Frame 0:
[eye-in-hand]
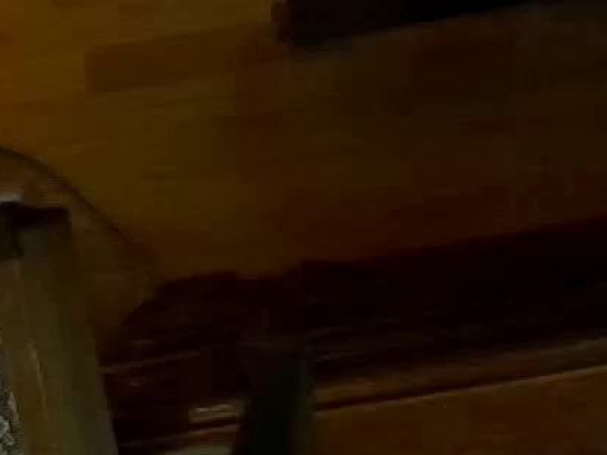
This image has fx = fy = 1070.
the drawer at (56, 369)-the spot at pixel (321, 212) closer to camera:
drawer at (56, 369)
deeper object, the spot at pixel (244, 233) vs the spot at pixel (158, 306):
spot at pixel (244, 233)
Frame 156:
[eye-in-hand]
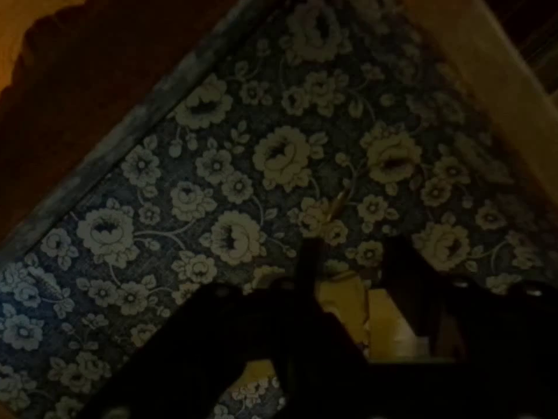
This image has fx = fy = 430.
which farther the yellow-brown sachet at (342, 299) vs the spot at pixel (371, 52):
yellow-brown sachet at (342, 299)
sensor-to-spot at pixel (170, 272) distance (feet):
0.6
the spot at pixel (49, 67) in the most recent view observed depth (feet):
0.3
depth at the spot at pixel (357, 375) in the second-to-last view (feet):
1.8
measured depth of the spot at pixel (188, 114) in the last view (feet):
0.5
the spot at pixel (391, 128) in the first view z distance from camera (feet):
4.5
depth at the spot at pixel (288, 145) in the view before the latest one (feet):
4.6
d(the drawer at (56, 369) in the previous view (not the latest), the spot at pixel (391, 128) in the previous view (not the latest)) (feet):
3.1
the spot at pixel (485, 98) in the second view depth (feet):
0.3
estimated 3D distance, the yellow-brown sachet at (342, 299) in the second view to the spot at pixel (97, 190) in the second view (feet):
0.3
